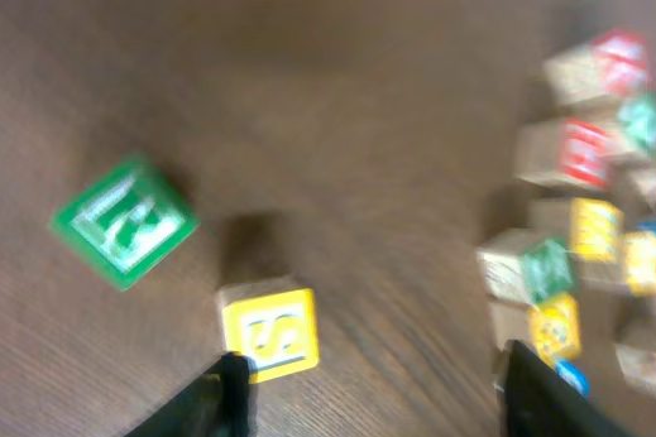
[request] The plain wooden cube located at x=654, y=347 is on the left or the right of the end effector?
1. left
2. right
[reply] 2.
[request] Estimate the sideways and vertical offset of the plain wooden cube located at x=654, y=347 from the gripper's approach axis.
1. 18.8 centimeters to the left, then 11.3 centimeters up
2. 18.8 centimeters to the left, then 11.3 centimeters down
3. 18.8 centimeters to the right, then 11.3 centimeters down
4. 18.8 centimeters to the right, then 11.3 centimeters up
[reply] 3.
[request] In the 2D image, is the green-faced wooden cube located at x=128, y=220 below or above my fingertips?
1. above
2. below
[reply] 1.
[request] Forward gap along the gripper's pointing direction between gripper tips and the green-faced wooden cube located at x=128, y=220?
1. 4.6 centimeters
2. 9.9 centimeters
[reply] 1.
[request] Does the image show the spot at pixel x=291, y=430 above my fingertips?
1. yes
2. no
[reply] 2.
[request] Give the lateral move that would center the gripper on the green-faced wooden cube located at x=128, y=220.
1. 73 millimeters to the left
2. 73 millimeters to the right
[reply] 1.
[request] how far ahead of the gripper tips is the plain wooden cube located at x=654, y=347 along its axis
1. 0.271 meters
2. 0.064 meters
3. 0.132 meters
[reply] 3.
